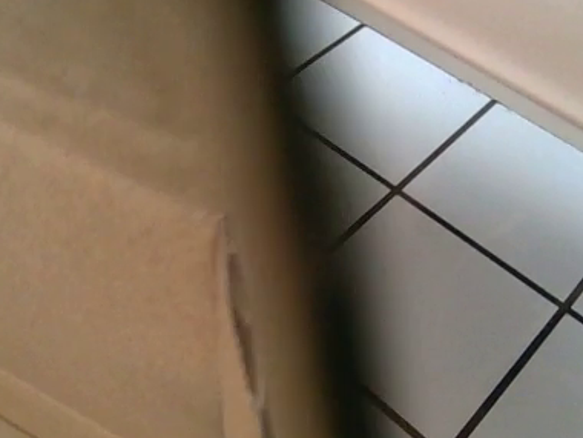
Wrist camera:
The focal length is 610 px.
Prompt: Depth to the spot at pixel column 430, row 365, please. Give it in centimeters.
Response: 27.2 cm

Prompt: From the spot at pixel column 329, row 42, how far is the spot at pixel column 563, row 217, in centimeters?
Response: 17.7 cm

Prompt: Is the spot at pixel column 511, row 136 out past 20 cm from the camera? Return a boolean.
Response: True

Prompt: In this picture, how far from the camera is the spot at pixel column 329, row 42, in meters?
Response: 0.400 m

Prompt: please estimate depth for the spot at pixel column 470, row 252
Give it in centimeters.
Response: 31.1 cm

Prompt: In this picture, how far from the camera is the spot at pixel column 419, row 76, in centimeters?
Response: 38.7 cm

